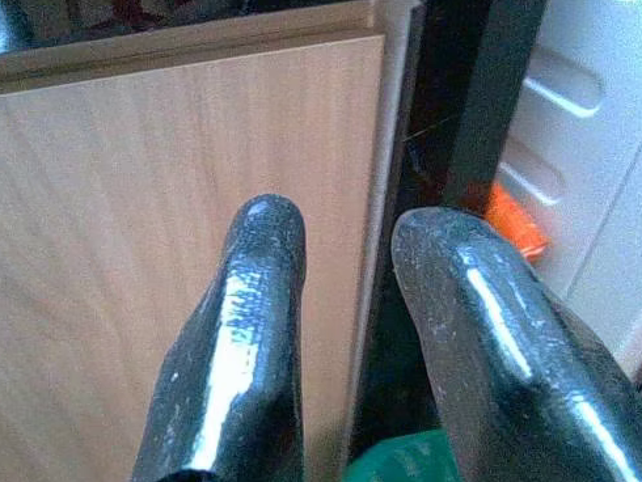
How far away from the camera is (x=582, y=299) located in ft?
1.40

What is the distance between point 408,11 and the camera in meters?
0.31

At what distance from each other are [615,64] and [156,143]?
0.29 m

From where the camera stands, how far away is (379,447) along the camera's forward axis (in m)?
0.61

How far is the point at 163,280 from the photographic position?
1.315 feet

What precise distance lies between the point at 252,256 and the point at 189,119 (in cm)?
26.5

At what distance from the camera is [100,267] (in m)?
0.37

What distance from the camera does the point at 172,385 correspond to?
60mm

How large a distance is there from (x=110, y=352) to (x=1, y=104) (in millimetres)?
234

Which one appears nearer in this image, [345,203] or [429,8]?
[429,8]

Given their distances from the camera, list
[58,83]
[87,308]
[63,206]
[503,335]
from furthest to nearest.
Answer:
[87,308] > [63,206] > [58,83] > [503,335]

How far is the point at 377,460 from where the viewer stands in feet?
1.98

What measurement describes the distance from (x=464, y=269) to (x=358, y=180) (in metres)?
0.34

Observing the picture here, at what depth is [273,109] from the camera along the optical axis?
332mm

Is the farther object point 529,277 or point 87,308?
point 87,308

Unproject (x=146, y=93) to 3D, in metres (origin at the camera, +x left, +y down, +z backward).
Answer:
(0.100, -0.084, -0.294)

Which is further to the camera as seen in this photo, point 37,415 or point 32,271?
point 37,415

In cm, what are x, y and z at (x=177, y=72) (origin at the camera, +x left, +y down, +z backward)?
(8.1, -9.5, -29.2)

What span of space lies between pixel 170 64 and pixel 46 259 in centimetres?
16.3

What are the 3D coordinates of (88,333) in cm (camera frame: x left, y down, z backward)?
(18.5, 7.3, -41.0)

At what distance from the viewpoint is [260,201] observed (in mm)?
96

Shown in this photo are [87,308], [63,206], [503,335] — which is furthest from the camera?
[87,308]

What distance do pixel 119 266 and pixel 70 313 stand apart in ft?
0.19
